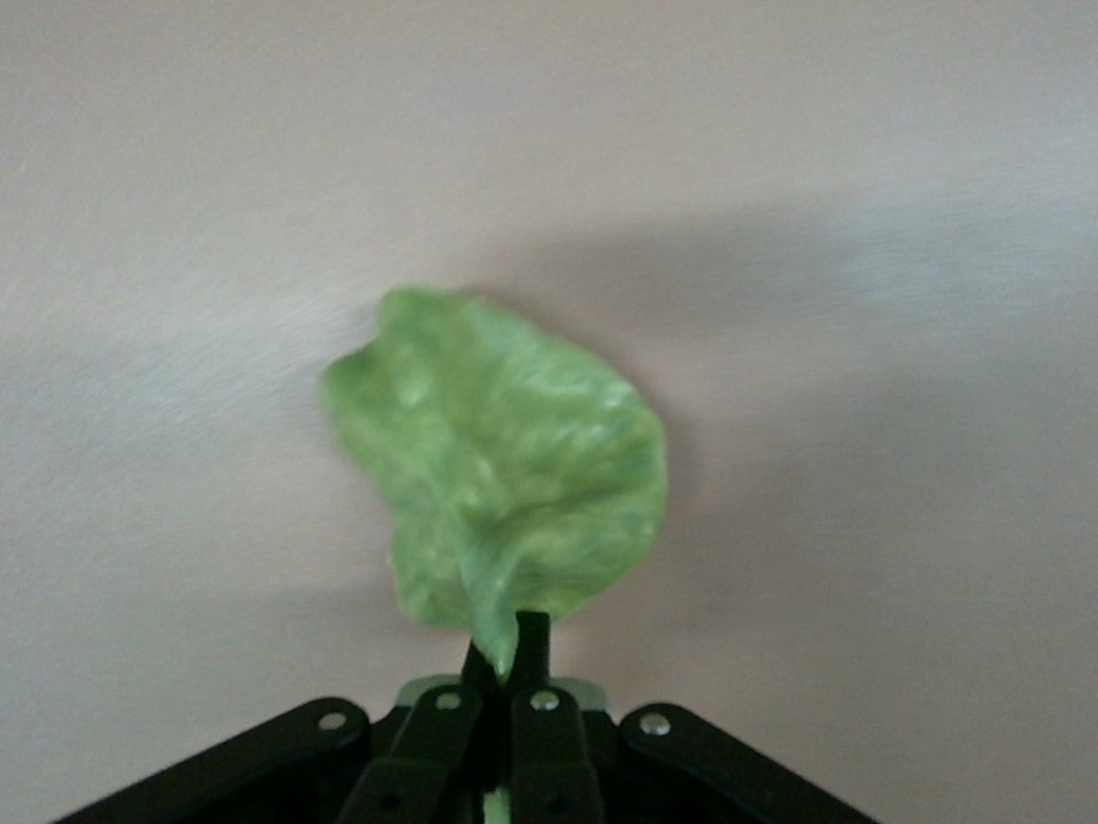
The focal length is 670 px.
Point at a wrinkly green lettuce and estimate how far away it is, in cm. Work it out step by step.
Pixel: (512, 455)
Opposite edges: (345, 357), (617, 577)
Apparent size = sqrt((617 - 345)**2 + (577 - 357)**2) = 350 px
Real size ~ 7.4 cm
Depth = focal length * real size / apparent size = 670 * 7.4 / 350 = 14.2 cm
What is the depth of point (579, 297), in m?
0.170
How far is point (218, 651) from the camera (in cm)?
18.0
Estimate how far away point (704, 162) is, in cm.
16.6
